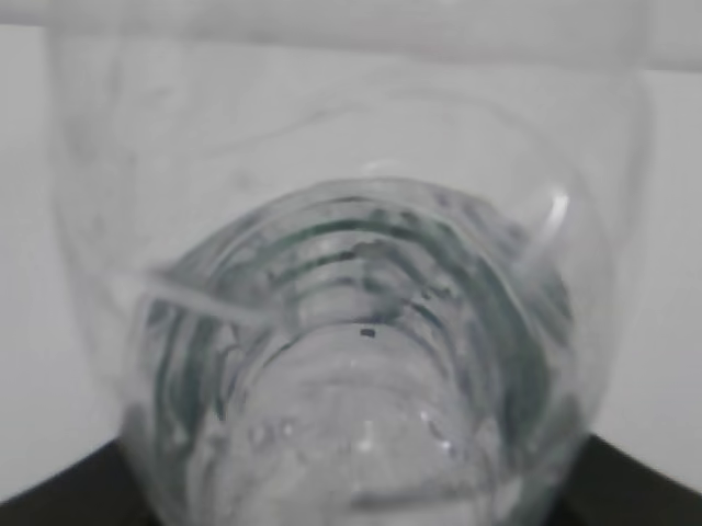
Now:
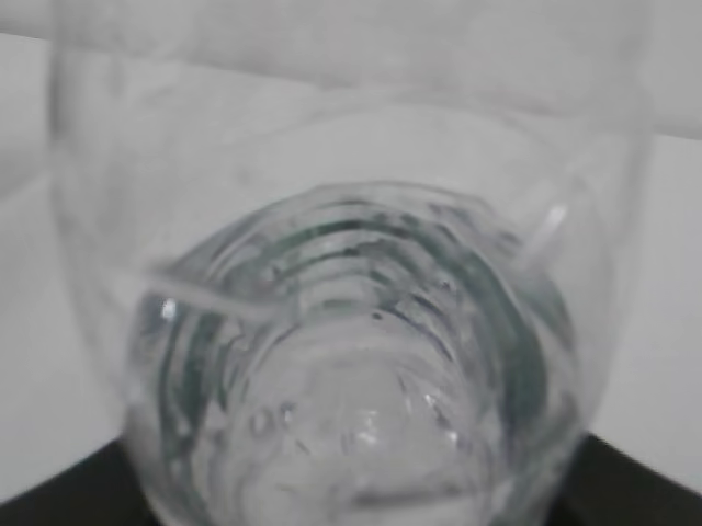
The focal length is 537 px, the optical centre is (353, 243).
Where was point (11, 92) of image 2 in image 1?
out of view
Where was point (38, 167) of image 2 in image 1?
out of view
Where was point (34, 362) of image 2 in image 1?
out of view
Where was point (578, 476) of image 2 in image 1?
on the gripper
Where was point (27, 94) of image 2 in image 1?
out of view
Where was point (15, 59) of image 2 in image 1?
out of view
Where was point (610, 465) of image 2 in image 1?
on the gripper
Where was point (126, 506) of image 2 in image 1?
on the gripper
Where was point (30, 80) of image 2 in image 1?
out of view
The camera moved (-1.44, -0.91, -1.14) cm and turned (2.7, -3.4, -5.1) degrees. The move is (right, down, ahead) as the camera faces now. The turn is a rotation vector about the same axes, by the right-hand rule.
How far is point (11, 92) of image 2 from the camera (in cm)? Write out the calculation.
In image 1: out of view, so can't triangulate
Estimated depth ≈ 49.5 cm
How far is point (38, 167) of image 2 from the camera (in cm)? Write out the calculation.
In image 1: out of view, so can't triangulate
Estimated depth ≈ 39.7 cm
